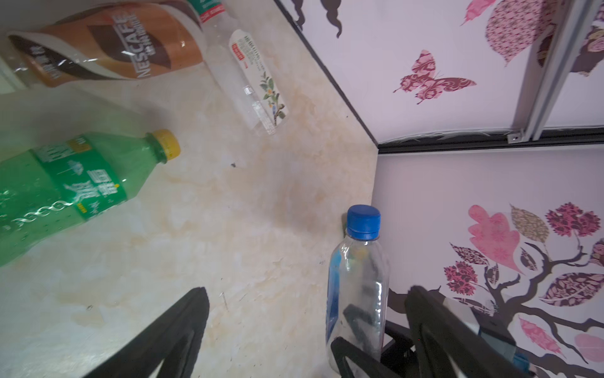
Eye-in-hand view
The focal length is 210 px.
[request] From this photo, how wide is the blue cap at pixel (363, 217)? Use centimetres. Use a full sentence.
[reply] Width-wise, the blue cap at pixel (363, 217) comes in at 2.8 cm.
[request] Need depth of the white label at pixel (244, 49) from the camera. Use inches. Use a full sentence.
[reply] The white label at pixel (244, 49) lies at roughly 10.5 in from the camera.
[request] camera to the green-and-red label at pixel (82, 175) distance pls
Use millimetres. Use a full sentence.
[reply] The distance from the camera to the green-and-red label at pixel (82, 175) is 157 mm.
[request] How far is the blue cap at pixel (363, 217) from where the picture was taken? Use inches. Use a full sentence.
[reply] The z-distance from the camera to the blue cap at pixel (363, 217) is 7.2 in.
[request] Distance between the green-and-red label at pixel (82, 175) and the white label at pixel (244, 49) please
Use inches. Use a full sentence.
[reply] In the real scene, the green-and-red label at pixel (82, 175) and the white label at pixel (244, 49) are separated by 8.1 in, point to point.
